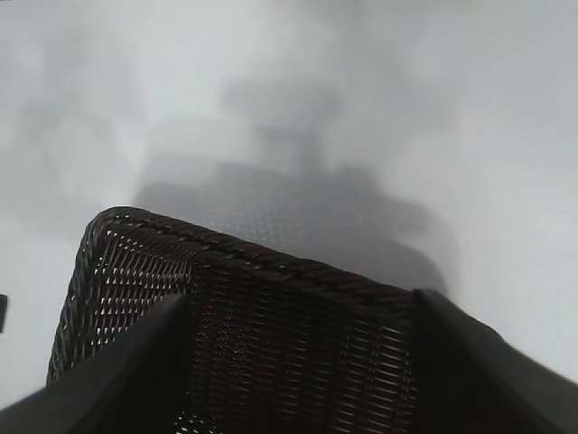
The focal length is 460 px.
Looking at the spot at [295, 403] and the spot at [312, 24], the camera sits closer to the spot at [295, 403].
The distance of the spot at [295, 403] from the spot at [242, 291] is about 92 millimeters.
The spot at [398, 16] and the spot at [312, 24] are 74 millimeters apart.
The image puts the spot at [398, 16] at a depth of 376 millimeters.
The camera is separated from the spot at [362, 248] by 350 millimeters.
